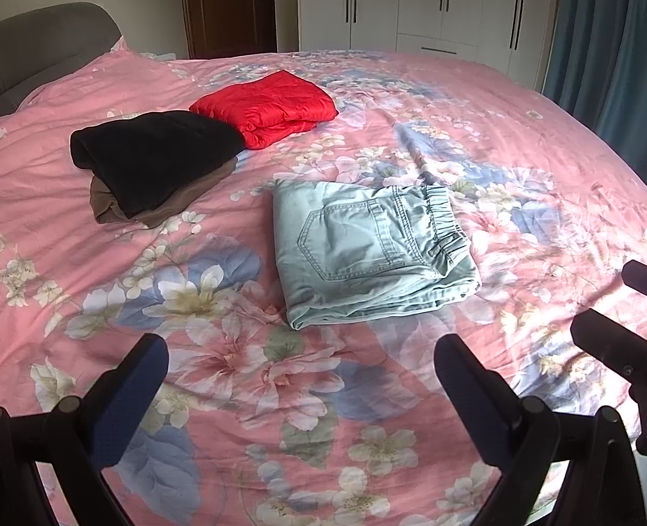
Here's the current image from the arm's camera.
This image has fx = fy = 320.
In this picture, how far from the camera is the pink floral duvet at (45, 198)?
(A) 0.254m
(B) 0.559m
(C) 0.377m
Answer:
C
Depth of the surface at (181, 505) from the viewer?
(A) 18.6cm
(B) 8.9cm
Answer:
A
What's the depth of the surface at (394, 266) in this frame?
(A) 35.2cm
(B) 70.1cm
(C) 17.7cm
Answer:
A
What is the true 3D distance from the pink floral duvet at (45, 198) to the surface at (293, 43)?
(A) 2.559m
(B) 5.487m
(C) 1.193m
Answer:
A
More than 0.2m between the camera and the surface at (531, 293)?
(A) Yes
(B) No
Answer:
A
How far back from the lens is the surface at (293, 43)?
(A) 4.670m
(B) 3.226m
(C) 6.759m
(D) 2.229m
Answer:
D
